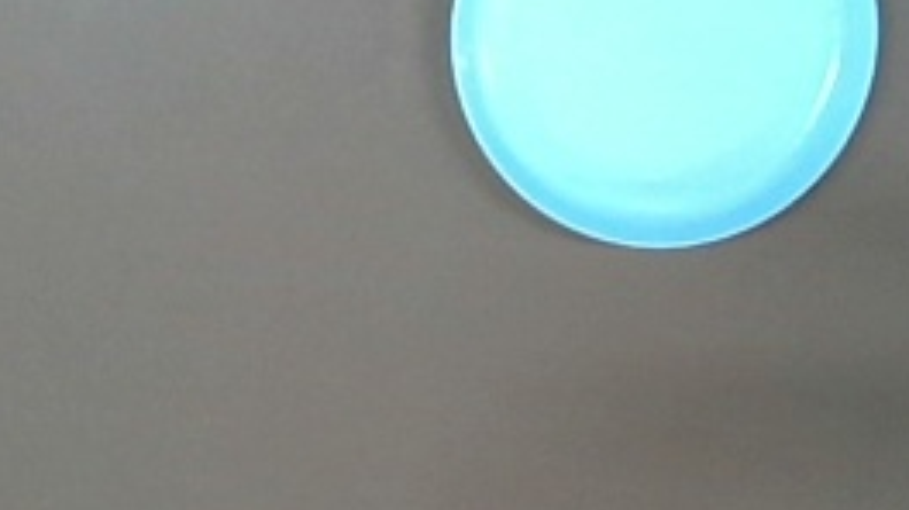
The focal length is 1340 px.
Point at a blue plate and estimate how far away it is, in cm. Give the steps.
Position in the image: (662, 1)
Opposite edges: (452, 34), (876, 34)
Apparent span = 876 - 452 = 424 px
Real span: about 18.5 cm
Distance = focal length * real span / apparent span = 1340 * 18.5 / 424 = 58.5 cm
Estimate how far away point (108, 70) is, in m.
0.615
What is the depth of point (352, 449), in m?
0.640
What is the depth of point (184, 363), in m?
0.637
